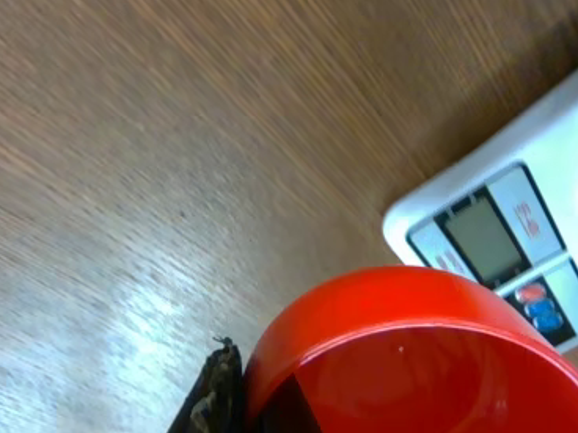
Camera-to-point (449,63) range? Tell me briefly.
Approximately 0.200 m.
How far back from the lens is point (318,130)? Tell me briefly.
Around 0.197 m.
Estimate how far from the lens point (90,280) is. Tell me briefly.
I'd estimate 0.199 m.
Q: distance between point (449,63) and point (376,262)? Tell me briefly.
0.095 m
